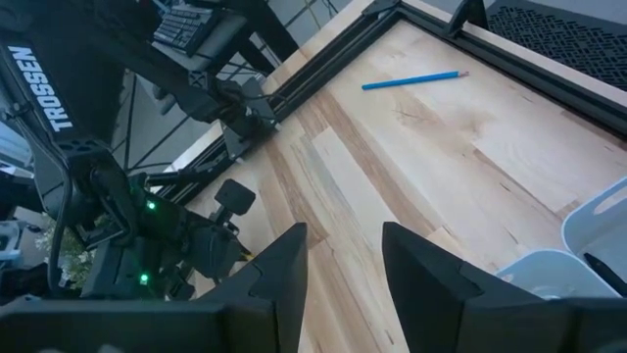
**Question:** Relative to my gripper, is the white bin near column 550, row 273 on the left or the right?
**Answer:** Right

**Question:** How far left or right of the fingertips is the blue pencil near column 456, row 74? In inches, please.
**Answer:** 8 in to the right

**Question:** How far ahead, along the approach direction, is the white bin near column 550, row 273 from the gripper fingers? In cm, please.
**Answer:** 12 cm

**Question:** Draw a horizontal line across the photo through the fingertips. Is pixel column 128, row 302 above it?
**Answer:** No

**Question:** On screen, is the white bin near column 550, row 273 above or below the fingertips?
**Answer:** Below

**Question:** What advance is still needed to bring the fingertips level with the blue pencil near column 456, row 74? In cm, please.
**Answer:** 39 cm

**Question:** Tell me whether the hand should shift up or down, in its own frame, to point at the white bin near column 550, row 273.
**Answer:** Down

